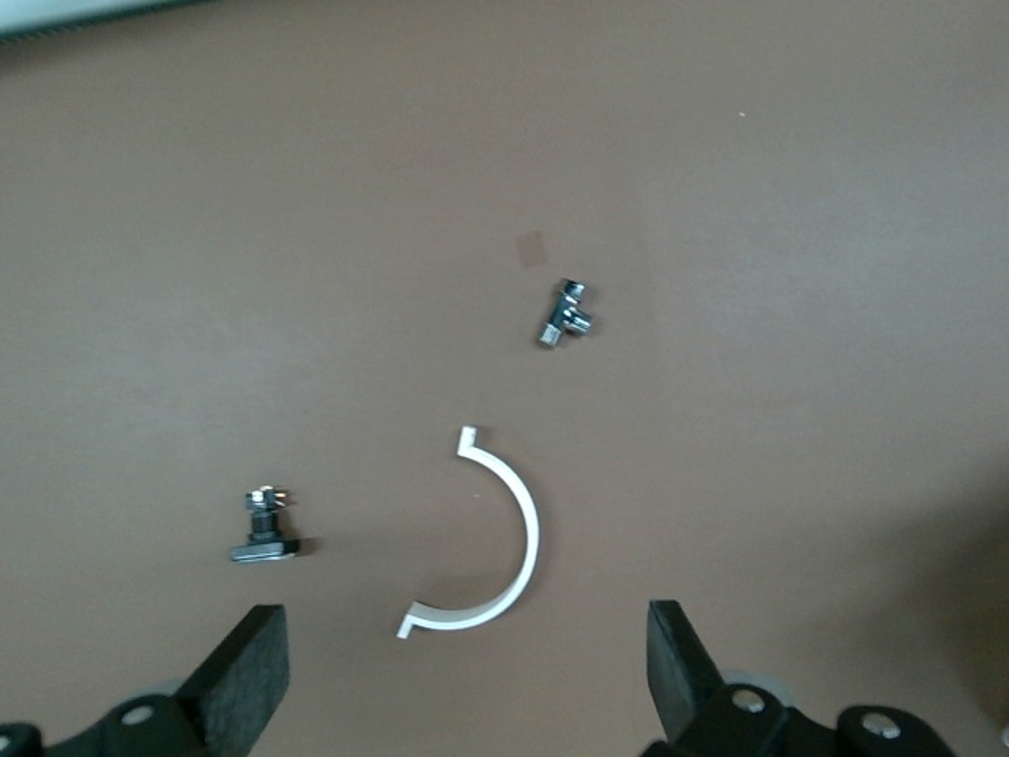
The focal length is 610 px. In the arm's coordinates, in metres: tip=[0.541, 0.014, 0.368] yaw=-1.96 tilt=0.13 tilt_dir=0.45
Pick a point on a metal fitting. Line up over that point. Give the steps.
Metal fitting: at (569, 319)
Where the gripper would land: (541, 455)
Gap right in the image ~ 0.028 m
Gap up in the image ~ 0.117 m
Image right, in the arm's axes = (cos(yaw), sin(yaw)) = (cos(-1.96), sin(-1.96)) = (-0.379, -0.925)
Image up, in the arm's axes = (-sin(yaw), cos(yaw)) = (0.925, -0.379)
Move = gap right * image right + gap up * image up = 0.028 * (-0.379, -0.925) + 0.117 * (0.925, -0.379) = (0.098, -0.070) m
Goal = tip + move = (0.541, 0.014) + (0.098, -0.070) = (0.639, -0.056) m
Distance to move = sqrt(0.098**2 + (-0.070)**2) = 0.120 m
Lined up to begin with (within 0.02 m)? 0.120 >= 0.02, so no
